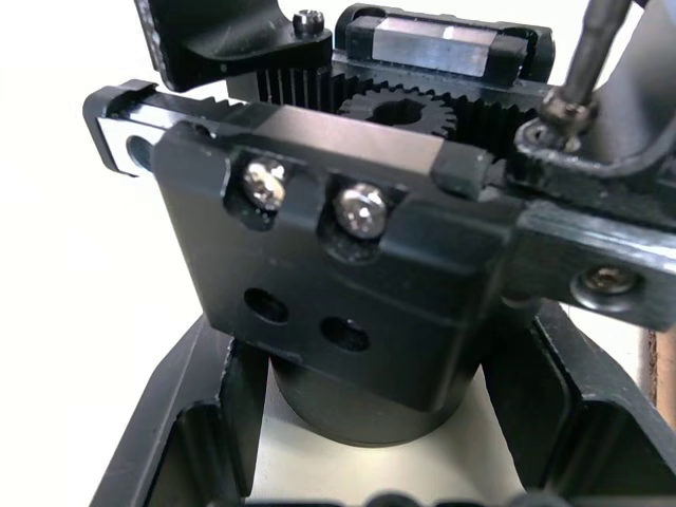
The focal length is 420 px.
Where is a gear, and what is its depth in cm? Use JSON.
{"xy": [409, 110], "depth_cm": 5.7}
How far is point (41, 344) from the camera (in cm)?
10.0
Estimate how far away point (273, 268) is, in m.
0.05
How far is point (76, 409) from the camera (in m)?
0.09
